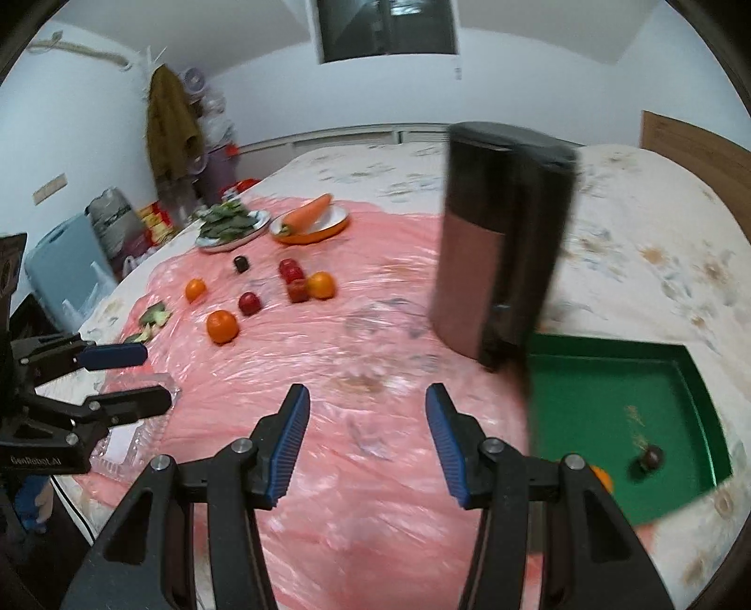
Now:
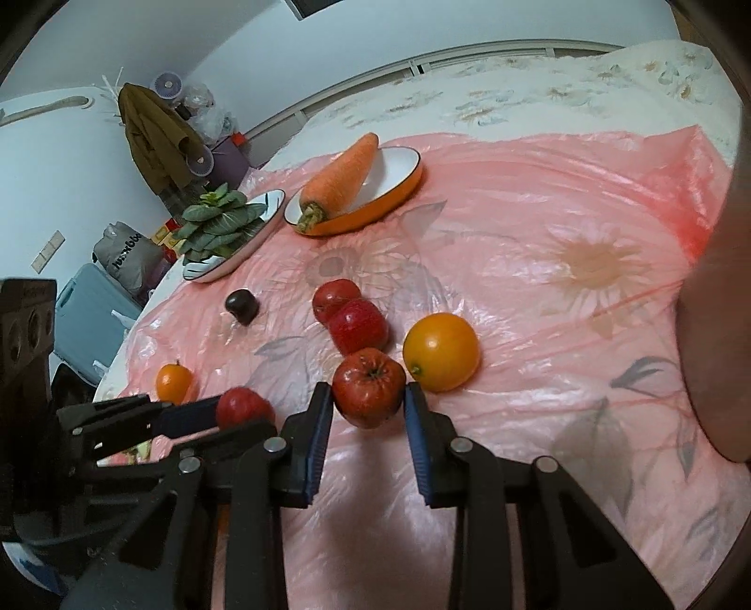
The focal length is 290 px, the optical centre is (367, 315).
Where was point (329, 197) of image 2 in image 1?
[297, 225]
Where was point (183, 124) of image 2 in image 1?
[195, 121]
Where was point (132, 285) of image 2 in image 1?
[112, 247]
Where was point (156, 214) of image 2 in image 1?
[147, 193]
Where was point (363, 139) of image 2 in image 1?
[323, 196]
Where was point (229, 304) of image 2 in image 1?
[236, 260]
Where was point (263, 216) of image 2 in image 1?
[255, 225]
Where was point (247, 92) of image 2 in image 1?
[254, 111]
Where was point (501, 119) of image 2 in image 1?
[409, 200]
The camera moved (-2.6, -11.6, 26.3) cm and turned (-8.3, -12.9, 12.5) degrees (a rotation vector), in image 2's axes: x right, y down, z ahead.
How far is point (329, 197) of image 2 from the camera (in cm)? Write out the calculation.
In image 1: (297, 225)
Lens distortion: too large to triangulate
Depth by eye ≈ 25.8 cm
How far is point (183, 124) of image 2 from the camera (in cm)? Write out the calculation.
In image 1: (195, 121)
Lens distortion: too large to triangulate
Depth by eye ≈ 111.1 cm
